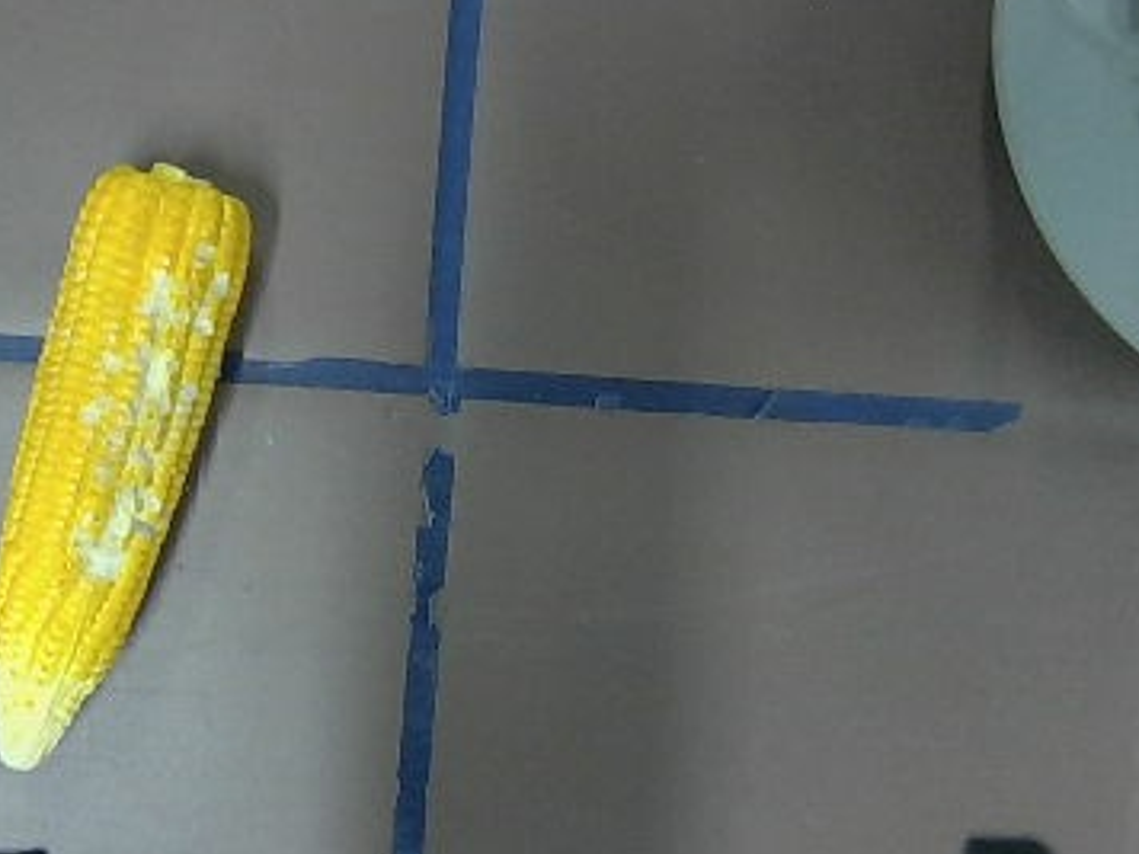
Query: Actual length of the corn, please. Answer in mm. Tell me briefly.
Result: The overall length of the corn works out to 189 mm.
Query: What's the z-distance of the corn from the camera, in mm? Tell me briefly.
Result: The range from the camera to the corn is 428 mm.
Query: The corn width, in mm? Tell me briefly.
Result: Edge to edge, the corn spans 47 mm.
